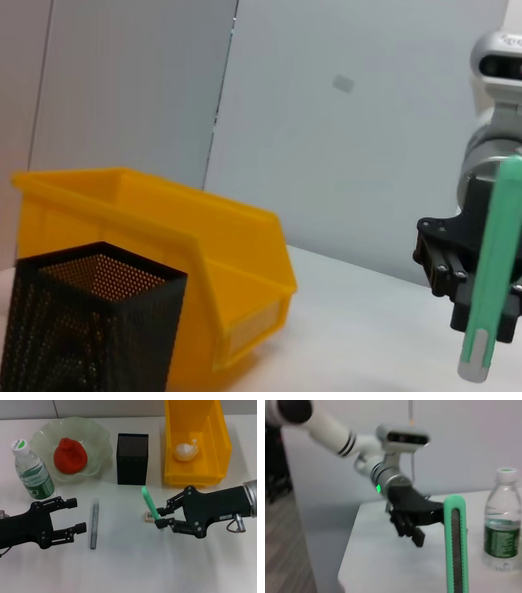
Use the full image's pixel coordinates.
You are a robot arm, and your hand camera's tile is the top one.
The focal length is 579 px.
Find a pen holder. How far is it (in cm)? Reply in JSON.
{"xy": [92, 326], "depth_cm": 30.8}
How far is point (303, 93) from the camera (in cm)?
92.7
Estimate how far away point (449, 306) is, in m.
0.777
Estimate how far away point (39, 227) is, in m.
0.486
